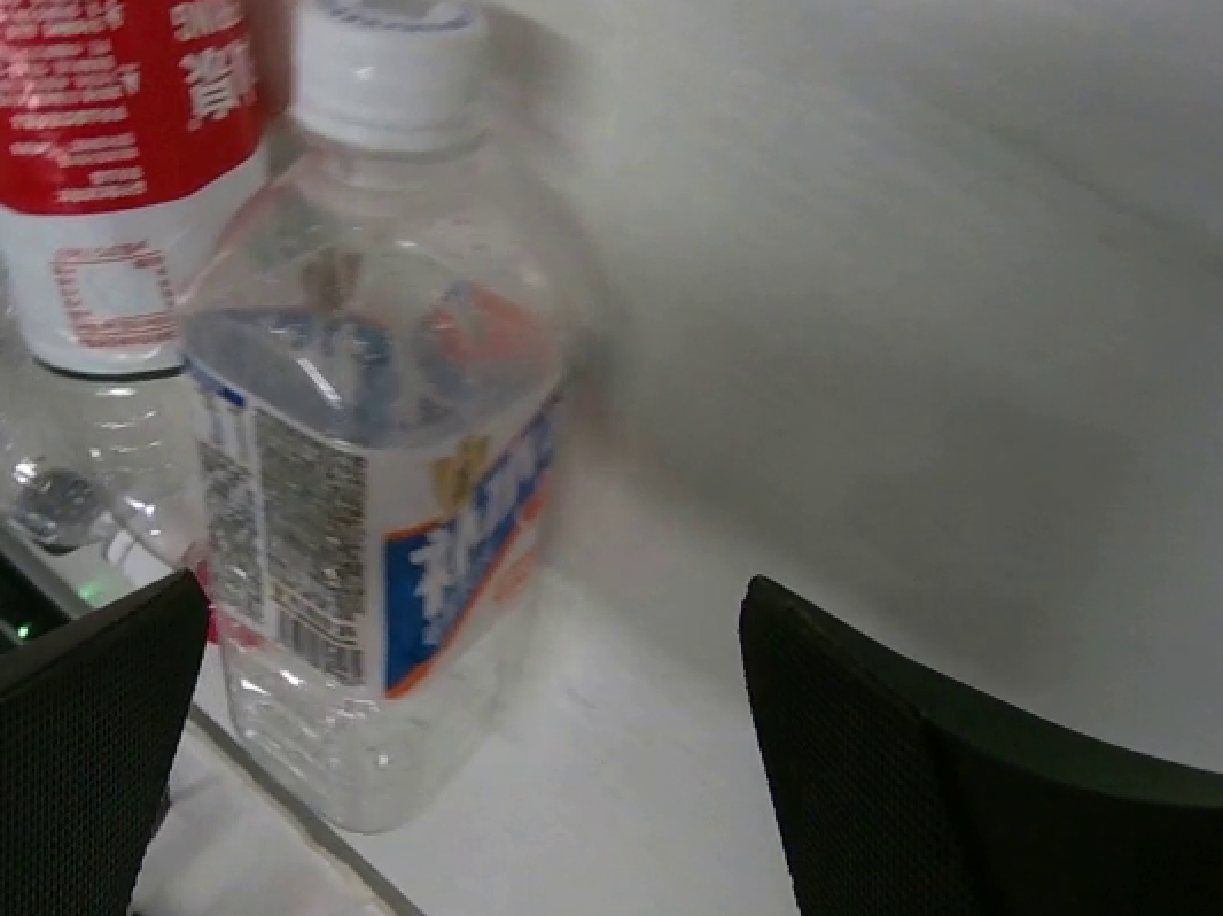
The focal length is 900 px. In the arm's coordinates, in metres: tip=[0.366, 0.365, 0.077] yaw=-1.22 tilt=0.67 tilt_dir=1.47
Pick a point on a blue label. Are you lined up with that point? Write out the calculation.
Blue label: at (446, 563)
Where the gripper would land if lowered vertically: (646, 429)
Error right in the picture ≈ -0.017 m
Error up in the picture ≈ -0.013 m
Picture right, in the arm's axes = (cos(yaw), sin(yaw)) = (cos(-1.22), sin(-1.22)) = (0.344, -0.939)
Picture up, in the arm's axes = (-sin(yaw), cos(yaw)) = (0.939, 0.344)
Move = error right · picture right + error up · picture up = -0.017 · (0.344, -0.939) + (-0.013) · (0.939, 0.344) = (-0.018, 0.011) m
New position = tip + move = (0.366, 0.365) + (-0.018, 0.011) = (0.348, 0.376) m
Distance to move = √((-0.018)² + 0.011²) = 0.021 m
Lined up (within 0.02 m)? 0.021 ≥ 0.02, so no
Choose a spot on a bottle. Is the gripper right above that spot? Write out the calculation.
Bottle: at (375, 331)
Where the gripper would land if lowered vertically: (646, 429)
Error right in the picture ≈ -0.031 m
Error up in the picture ≈ 0.032 m
Picture right, in the arm's axes = (cos(yaw), sin(yaw)) = (cos(-1.22), sin(-1.22)) = (0.344, -0.939)
Picture up, in the arm's axes = (-sin(yaw), cos(yaw)) = (0.939, 0.344)
Move = error right · picture right + error up · picture up = -0.031 · (0.344, -0.939) + 0.032 · (0.939, 0.344) = (0.019, 0.040) m
New position = tip + move = (0.366, 0.365) + (0.019, 0.040) = (0.385, 0.405) m
Distance to move = √(0.019² + 0.040²) = 0.044 m
Lined up (within 0.02 m)? 0.044 ≥ 0.02, so no
